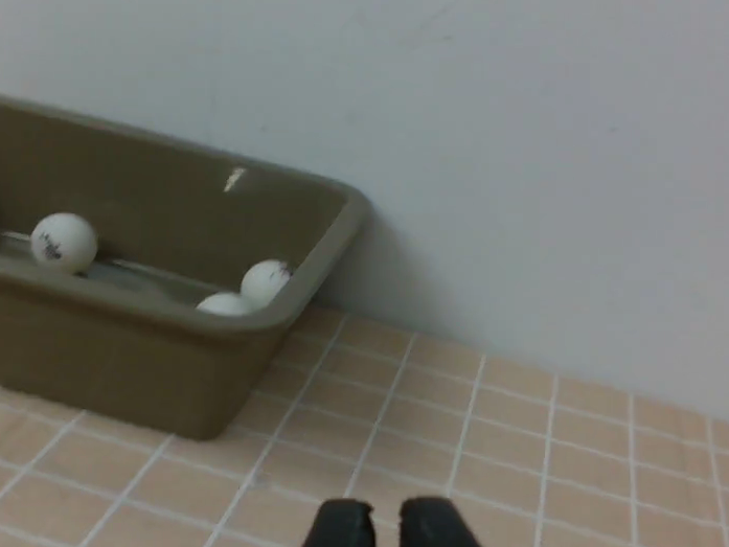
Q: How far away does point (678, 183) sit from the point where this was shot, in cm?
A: ~55.1 centimeters.
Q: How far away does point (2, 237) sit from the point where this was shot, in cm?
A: ~66.3 centimeters.
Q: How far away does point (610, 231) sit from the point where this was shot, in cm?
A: ~57.4 centimeters.
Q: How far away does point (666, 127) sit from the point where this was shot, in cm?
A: ~54.1 centimeters.
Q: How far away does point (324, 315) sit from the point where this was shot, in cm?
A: ~64.3 centimeters.
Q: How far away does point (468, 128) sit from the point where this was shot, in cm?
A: ~57.7 centimeters.
